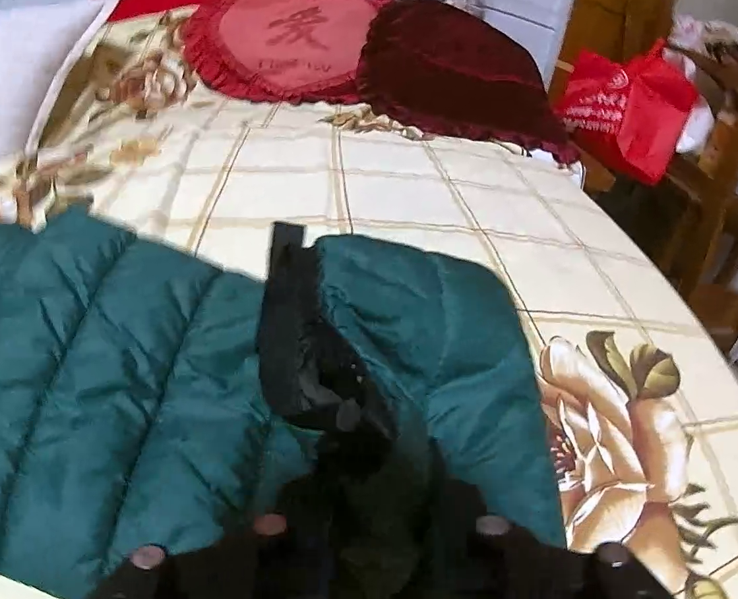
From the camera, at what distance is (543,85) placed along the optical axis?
0.804 meters

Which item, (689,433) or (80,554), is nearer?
(80,554)

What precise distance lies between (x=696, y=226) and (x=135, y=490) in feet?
2.946

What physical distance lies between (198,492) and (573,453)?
0.533 ft

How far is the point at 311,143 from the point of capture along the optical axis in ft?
1.341

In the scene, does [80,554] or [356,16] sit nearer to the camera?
[80,554]

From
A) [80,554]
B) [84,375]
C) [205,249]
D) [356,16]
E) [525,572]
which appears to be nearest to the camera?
[525,572]

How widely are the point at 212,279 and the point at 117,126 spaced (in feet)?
1.936

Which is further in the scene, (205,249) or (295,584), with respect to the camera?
(205,249)

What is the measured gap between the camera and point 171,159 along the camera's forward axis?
1.161 feet

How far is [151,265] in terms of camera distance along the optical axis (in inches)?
6.12

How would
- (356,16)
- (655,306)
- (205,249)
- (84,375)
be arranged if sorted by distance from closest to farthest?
1. (84,375)
2. (205,249)
3. (655,306)
4. (356,16)

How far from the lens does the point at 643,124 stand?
2.012 feet

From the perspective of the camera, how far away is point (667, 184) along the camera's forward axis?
25.33 inches

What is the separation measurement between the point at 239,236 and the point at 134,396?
158 mm

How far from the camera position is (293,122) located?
55.7 centimetres

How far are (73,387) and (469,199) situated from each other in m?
0.331

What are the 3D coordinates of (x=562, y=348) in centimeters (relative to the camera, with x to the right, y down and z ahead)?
(11.6, 2.7, 22.0)

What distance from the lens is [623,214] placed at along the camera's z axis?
71.7 centimetres

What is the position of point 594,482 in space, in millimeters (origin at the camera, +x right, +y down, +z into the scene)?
(106, 83, 153)

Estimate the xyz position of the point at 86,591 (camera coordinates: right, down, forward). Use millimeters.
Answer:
(-87, 84, 75)

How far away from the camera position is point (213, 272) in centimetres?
17.0

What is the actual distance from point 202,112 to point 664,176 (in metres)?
0.879
